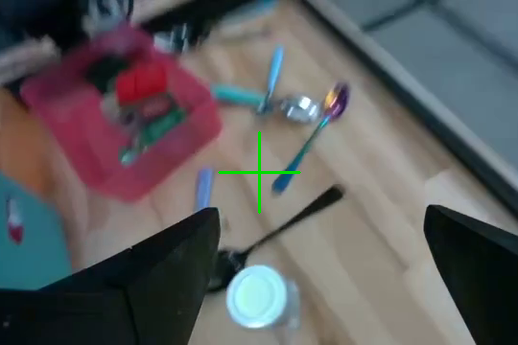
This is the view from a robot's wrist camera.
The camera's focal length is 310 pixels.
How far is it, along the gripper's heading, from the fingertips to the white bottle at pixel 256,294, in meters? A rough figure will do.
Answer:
0.09
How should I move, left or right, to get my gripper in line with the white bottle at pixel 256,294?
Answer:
left
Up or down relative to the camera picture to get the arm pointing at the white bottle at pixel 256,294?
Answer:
down
